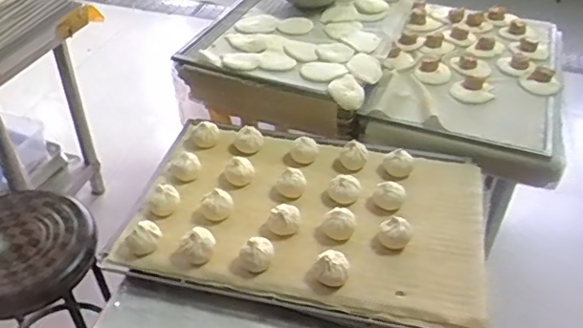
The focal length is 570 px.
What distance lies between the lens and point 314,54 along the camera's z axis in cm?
128.7

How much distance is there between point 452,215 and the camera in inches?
40.50

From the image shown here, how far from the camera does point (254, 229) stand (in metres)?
0.996

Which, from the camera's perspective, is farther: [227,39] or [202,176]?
[227,39]

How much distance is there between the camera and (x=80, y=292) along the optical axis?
1.526m

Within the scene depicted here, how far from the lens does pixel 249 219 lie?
0.997m

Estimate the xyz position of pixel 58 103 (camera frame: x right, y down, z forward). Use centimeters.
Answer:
(-106.9, -27.7, 259.6)

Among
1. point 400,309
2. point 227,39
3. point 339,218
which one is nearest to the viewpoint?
point 400,309

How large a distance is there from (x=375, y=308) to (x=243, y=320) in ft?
0.683

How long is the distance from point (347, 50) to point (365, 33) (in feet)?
0.396

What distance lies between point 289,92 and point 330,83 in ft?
0.291

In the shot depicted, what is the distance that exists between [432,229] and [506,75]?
0.609 m

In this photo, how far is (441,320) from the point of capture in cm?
84.4

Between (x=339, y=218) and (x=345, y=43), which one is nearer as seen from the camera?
(x=339, y=218)

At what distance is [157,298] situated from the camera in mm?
908

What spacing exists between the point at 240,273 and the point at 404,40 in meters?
0.846

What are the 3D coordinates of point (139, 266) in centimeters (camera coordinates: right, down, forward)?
(-24.6, 16.5, 91.3)

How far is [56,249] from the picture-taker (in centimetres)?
115.8

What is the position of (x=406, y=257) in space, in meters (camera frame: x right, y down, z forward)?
(0.190, 0.155, 0.936)

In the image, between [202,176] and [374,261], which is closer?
[374,261]

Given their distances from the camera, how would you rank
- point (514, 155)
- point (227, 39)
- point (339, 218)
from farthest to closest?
1. point (227, 39)
2. point (514, 155)
3. point (339, 218)

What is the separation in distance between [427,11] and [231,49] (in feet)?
2.099

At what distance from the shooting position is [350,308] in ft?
2.817
